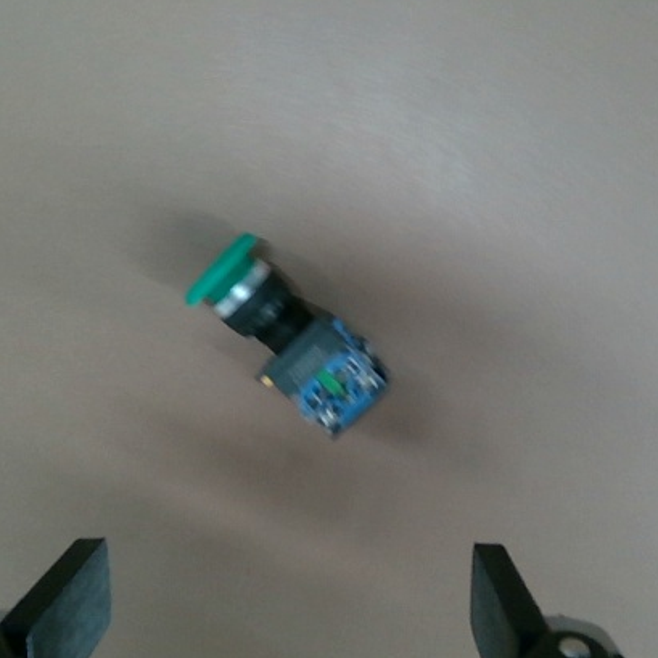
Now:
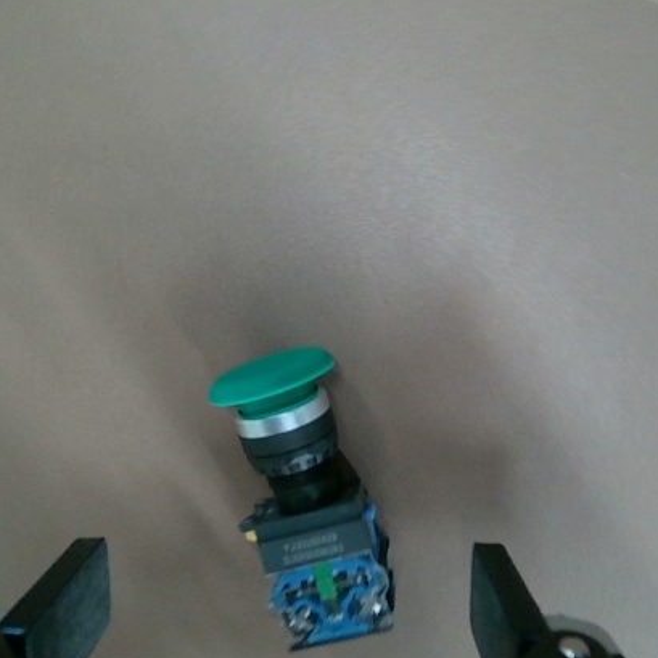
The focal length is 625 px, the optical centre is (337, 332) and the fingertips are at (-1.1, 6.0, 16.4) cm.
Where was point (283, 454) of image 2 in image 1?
[255, 314]
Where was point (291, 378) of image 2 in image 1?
[232, 260]
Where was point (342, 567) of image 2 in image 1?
[333, 365]
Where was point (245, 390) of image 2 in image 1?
[208, 285]
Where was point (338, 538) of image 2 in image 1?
[319, 347]
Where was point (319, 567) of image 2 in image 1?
[318, 373]
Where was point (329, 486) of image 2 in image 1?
[299, 321]
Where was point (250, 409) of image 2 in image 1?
[216, 296]
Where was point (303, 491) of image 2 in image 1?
[282, 332]
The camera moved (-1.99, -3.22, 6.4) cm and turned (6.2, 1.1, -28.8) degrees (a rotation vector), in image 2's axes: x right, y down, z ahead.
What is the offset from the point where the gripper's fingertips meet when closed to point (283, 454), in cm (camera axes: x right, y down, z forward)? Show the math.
Match in image 1: (255, 314)
Lens distortion: small
Without the rotation = (255, 314) rotated by (-6.2, -1.1, 28.8) degrees = (246, 339)
Shift in y = 339 - 454 = -115 px
Pixels from centre = 339 - 332 = 7 px
Depth = (focal length * move down - pixels from centre * move ahead) / shift = (625 * (-3.22) - 7 * 6.4) / (-115) = (-2012.5 - 44.8) / (-115) = -2057.3 / (-115) = 17.9 cm
Right of the camera = (x - centre x) * depth / focal length = (283 - 337) * 17.9 / 625 = -1.5 cm
Down from the camera = (y - centre y) * depth / focal length = (454 - 332) * 17.9 / 625 = 3.5 cm
From the fingertips = (right, down, depth) - fingertips = (-1.5, 3.5, 17.9) - (-1.1, 6.0, 16.4) = (-0.4, -2.5, 1.5) cm
Between the fingers? no
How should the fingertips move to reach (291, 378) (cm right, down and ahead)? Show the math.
Match in image 1: (232, 260)
Lens distortion: small
Without the rotation = (232, 260) rotated by (-6.2, -1.1, 28.8) degrees = (252, 281)
Shift in y = 281 - 378 = -97 px
Pixels from centre = 281 - 332 = -51 px
Depth = (focal length * move down - pixels from centre * move ahead) / shift = (625 * (-3.22) - (-51) * 6.4) / (-97) = (-2012.5 - (-326.4)) / (-97) = -1686.1 / (-97) = 17.4 cm
Right of the camera = (x - centre x) * depth / focal length = (291 - 337) * 17.4 / 625 = -1.3 cm
Down from the camera = (y - centre y) * depth / focal length = (378 - 332) * 17.4 / 625 = 1.3 cm
From the fingertips = (right, down, depth) - fingertips = (-1.3, 1.3, 17.4) - (-1.1, 6.0, 16.4) = (-0.2, -4.7, 1.0) cm
Between the fingers? no
